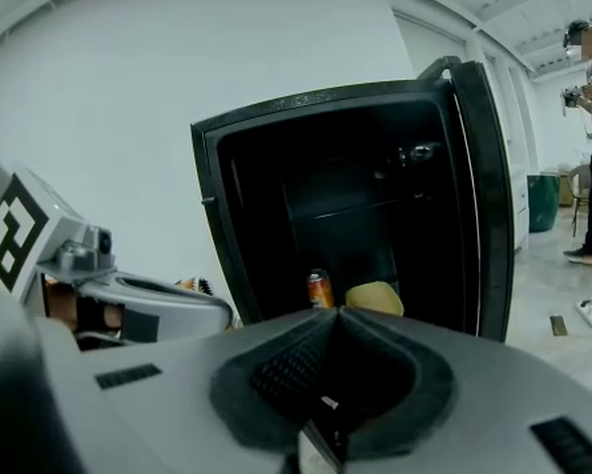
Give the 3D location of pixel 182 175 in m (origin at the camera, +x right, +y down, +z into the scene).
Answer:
(-0.552, -0.280, 0.903)

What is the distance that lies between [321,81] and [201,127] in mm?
1062

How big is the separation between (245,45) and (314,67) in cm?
42.2

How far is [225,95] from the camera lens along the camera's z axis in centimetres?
87.1

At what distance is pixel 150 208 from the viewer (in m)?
0.903

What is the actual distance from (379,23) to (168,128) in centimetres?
171.4

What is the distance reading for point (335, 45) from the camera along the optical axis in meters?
0.932

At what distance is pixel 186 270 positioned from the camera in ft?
3.223

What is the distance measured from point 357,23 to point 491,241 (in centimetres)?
173.5

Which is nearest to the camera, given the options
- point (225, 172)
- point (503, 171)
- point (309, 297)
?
point (503, 171)

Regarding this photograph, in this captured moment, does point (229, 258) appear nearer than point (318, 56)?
Yes

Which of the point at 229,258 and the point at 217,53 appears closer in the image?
the point at 229,258

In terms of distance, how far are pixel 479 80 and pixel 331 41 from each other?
1.327 meters

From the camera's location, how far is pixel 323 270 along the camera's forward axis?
0.523m

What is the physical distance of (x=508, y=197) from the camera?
0.154m

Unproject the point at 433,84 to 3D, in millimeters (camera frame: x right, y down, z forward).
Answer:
(175, -200, 179)

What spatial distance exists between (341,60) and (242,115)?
124.0 centimetres

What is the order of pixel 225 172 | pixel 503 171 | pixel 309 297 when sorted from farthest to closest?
pixel 309 297, pixel 225 172, pixel 503 171

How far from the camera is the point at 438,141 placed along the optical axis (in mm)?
211

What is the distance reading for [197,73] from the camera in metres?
0.828

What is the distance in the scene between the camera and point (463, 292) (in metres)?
0.241

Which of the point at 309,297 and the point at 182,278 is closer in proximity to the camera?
the point at 309,297

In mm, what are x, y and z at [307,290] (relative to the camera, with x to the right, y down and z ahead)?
(28, 138, 513)
